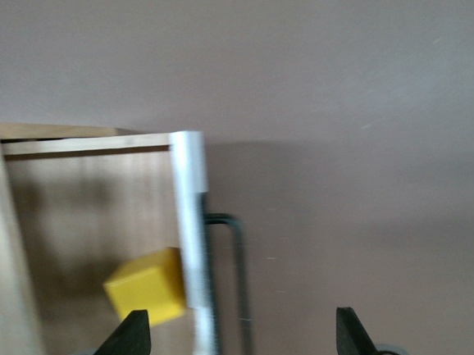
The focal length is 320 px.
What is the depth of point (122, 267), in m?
0.297
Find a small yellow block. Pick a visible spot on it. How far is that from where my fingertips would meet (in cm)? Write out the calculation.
Where the fingertips would meet: pixel (243, 313), depth ≈ 16.4 cm
Small yellow block: pixel (148, 282), depth ≈ 26.2 cm
Forward = object depth - fingertip depth = 26.2 - 16.4 = 9.8 cm
Right of the fingertips ≈ -8.5 cm
Down from the fingertips ≈ 1.0 cm
Distance = √(forward² + right² + down²) = √(9.8² + (-8.5)² + 1.0²) = 13.0 cm
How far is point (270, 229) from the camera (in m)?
0.446
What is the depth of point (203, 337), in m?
0.279
